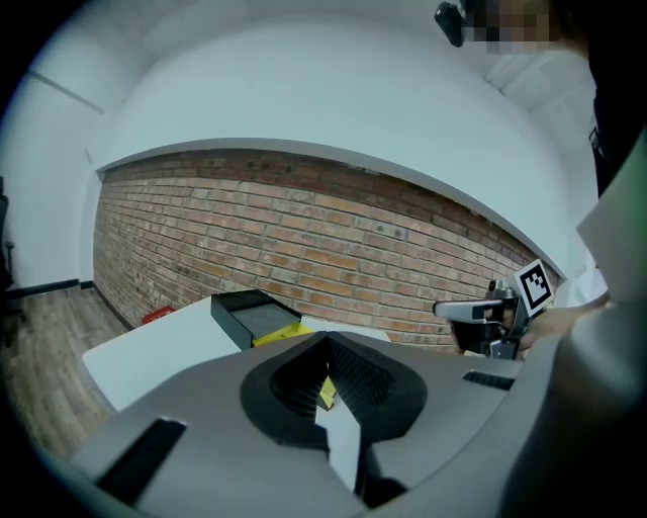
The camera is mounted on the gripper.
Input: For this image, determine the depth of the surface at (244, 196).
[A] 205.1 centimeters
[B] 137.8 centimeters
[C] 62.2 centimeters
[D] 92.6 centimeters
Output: C
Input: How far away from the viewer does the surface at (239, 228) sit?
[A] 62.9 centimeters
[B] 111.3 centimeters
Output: A
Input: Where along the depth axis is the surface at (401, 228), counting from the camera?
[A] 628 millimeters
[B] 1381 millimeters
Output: A
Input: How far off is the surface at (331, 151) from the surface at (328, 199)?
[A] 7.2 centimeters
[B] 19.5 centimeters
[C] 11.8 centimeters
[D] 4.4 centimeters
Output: B
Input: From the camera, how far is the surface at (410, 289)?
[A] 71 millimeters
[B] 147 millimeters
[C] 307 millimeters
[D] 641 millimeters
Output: D
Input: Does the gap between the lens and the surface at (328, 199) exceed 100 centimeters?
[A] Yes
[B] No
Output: B
